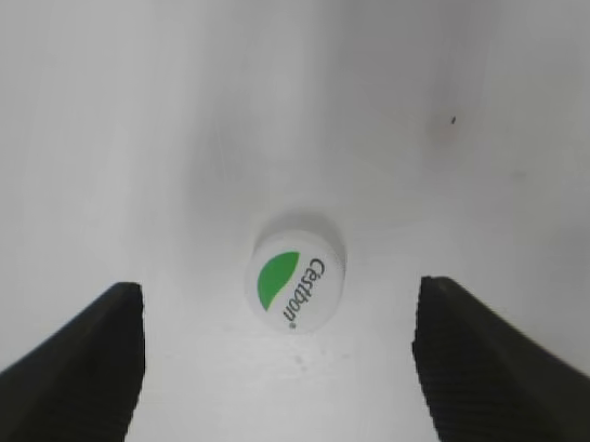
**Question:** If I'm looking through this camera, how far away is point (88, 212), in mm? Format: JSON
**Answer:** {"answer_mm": 180}

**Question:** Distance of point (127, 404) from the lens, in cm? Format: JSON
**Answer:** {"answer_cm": 11.0}

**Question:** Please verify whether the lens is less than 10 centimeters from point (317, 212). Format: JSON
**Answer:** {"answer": false}

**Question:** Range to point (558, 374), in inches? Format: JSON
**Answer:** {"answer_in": 3.2}

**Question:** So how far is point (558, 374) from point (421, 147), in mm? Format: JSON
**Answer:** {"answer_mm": 99}

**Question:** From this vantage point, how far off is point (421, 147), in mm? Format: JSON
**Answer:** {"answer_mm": 168}

